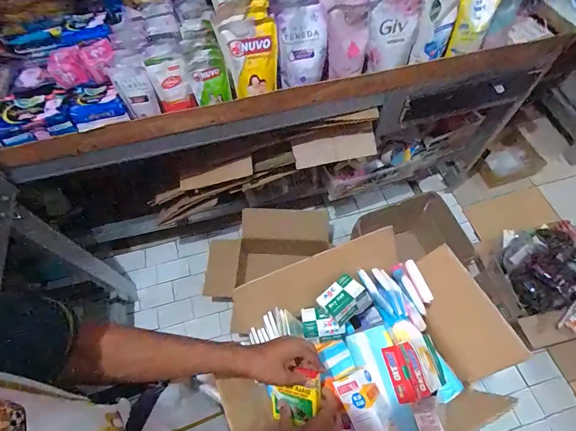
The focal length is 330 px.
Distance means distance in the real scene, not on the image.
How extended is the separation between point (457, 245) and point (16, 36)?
5.228 feet

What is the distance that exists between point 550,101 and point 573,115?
0.420 feet

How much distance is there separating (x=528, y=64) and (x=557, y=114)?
0.942m

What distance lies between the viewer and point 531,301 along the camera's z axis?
1098 millimetres

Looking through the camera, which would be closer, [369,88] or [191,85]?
[191,85]

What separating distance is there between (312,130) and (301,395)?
2.352 feet

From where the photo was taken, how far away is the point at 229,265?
1454 mm

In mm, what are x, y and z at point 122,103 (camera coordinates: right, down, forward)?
(-406, -275, 800)

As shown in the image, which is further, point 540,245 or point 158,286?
point 158,286

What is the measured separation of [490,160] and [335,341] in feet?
4.805

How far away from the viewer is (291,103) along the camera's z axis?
880 mm

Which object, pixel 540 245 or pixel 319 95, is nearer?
pixel 319 95

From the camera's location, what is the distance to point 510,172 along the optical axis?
5.433 feet

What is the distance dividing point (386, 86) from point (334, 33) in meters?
0.213

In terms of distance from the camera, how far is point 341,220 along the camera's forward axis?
158.0 cm

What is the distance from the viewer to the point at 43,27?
34.73 inches

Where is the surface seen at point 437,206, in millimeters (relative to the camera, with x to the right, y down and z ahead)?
(583, -36, 1275)

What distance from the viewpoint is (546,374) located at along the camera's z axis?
119.5cm

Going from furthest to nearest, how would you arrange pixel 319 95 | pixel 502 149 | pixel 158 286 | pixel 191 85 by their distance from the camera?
pixel 502 149 > pixel 158 286 > pixel 319 95 > pixel 191 85

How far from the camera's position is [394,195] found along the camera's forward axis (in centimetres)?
165.6

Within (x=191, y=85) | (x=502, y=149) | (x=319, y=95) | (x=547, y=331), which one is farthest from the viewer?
(x=502, y=149)

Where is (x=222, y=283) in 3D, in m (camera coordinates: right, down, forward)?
(-0.290, 0.299, 1.438)

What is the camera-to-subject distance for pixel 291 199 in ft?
4.531
